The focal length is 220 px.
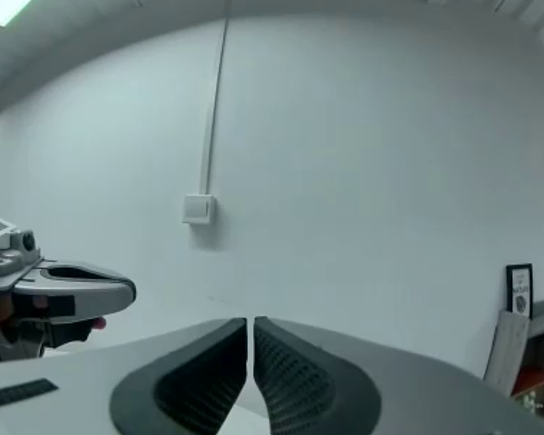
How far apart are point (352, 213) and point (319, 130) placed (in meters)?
0.27

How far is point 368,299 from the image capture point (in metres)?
0.57

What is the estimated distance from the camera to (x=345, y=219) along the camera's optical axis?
0.60 meters

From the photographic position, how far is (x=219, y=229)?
0.63 metres

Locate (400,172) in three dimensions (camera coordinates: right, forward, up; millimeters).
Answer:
(386, 606, 133)

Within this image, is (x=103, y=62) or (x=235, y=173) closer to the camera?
(x=235, y=173)

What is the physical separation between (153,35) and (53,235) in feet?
3.55

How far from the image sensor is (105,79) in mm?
768

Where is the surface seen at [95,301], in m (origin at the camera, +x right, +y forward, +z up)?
(-0.139, 0.133, -0.068)

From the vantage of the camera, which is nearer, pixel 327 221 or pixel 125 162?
pixel 327 221

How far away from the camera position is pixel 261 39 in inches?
27.54

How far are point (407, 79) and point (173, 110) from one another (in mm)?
850

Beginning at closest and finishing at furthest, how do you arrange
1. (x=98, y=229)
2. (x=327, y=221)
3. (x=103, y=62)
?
(x=327, y=221) < (x=98, y=229) < (x=103, y=62)

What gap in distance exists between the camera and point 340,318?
0.57 m

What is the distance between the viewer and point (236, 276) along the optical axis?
61.0 centimetres

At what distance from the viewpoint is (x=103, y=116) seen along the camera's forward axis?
2.423ft

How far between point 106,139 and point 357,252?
1024 mm

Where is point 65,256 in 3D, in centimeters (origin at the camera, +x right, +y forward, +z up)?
(-88.7, 68.7, -17.5)

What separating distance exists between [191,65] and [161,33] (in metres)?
0.35

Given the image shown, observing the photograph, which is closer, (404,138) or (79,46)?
(404,138)

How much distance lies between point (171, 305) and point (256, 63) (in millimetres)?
889

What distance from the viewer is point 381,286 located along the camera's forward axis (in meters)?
0.57

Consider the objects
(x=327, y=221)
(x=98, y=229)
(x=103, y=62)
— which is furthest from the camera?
(x=103, y=62)
